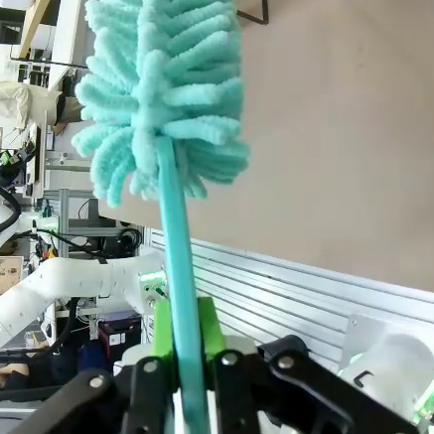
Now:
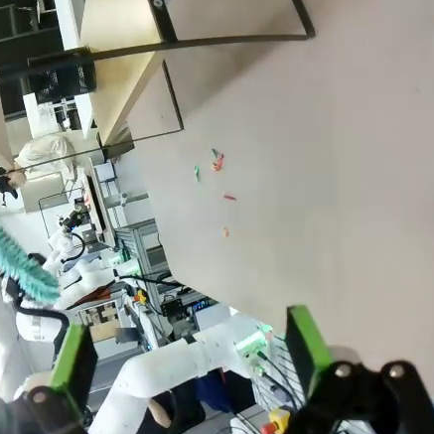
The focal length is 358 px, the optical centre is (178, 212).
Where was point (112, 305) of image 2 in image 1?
[19, 258]
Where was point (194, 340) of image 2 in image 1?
[106, 262]
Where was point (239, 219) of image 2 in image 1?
hidden
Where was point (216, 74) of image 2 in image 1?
hidden
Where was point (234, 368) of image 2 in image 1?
[132, 300]
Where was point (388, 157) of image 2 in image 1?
[290, 91]
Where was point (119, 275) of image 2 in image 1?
[37, 227]
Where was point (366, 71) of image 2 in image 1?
[290, 44]
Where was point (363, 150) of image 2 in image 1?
[277, 88]
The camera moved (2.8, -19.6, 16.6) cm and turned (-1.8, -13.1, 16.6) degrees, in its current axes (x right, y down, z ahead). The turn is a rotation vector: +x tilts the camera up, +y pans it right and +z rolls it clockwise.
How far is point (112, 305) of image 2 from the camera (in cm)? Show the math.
Same point in image 1: (19, 258)
Lens distortion: too large to triangulate
Depth by eye ≈ 330.7 cm
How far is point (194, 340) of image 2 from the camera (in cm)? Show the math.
Same point in image 1: (106, 262)
Lens distortion: too large to triangulate
Depth by eye ≈ 88.4 cm
